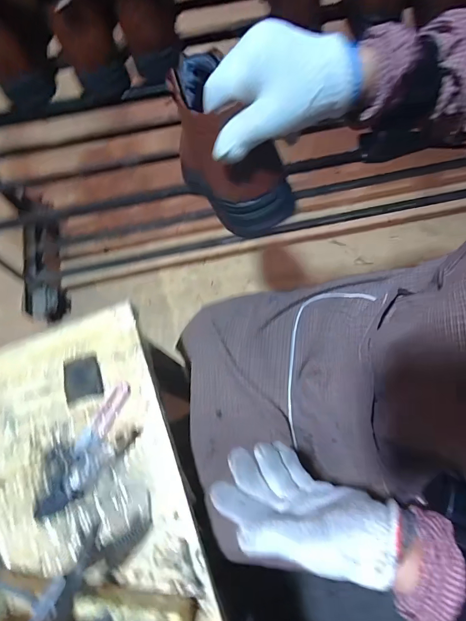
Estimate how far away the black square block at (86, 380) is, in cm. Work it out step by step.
Edge pixels: (77, 357), (86, 399)
Actual size ~ 5.7 cm
Apparent size = sqrt((86 - 77)**2 + (399 - 357)**2) = 43 px
Focal length ~ 370 px
Distance from the camera = focal length * actual size / apparent size = 370 * 5.7 / 43 = 49.0 cm
